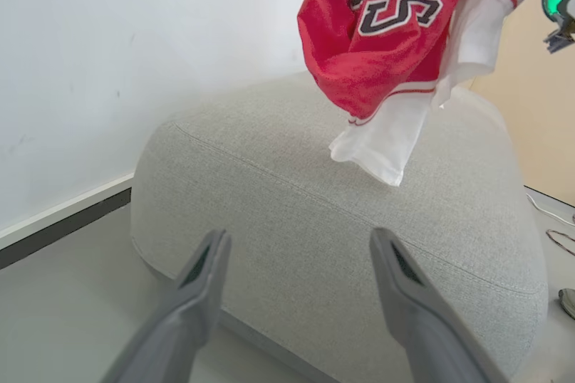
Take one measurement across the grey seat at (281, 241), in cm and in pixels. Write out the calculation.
True size ≈ 56.2 cm
Edges: (130, 227), (546, 268)
Apparent size = √((546 - 130)² + (268 - 227)²) = 418 px
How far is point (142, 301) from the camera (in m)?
0.60
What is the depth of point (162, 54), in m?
0.69
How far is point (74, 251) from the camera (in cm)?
64.5
